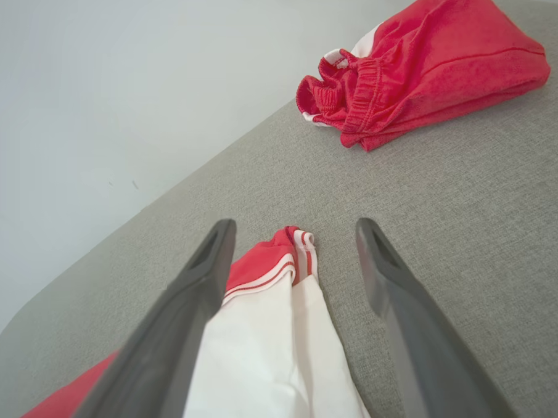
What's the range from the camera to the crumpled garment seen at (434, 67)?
around 203 mm
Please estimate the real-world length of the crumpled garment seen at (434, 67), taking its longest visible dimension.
around 184 mm
